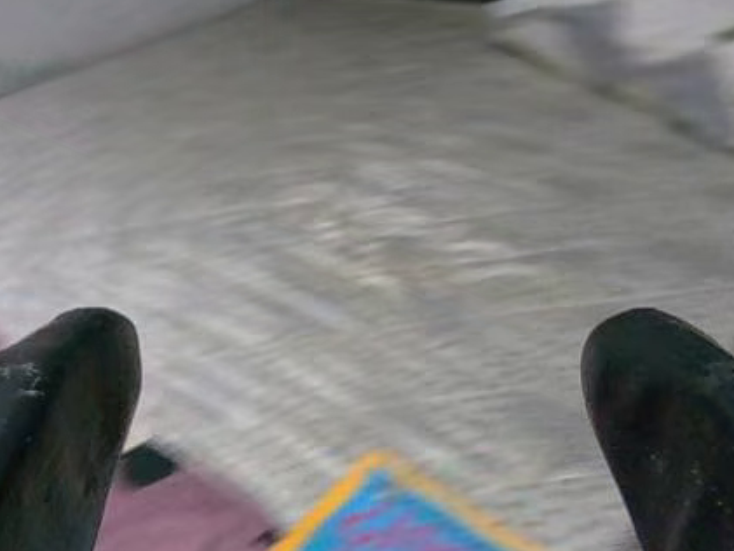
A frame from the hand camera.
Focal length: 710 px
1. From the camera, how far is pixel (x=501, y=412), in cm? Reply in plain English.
Pixel (x=501, y=412) appears at a camera distance of 55.9 centimetres.
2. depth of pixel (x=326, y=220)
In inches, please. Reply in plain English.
From the lens, pixel (x=326, y=220) is about 32.6 inches away.
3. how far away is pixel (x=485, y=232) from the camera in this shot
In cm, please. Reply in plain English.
Pixel (x=485, y=232) has a depth from the camera of 78.6 centimetres.
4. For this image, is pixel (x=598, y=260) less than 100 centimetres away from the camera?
yes
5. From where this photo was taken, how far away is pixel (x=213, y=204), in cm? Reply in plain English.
Pixel (x=213, y=204) has a depth from the camera of 88.0 centimetres.
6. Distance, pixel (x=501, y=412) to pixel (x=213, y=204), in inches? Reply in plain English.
distance from pixel (x=501, y=412) to pixel (x=213, y=204) is roughly 18.8 inches
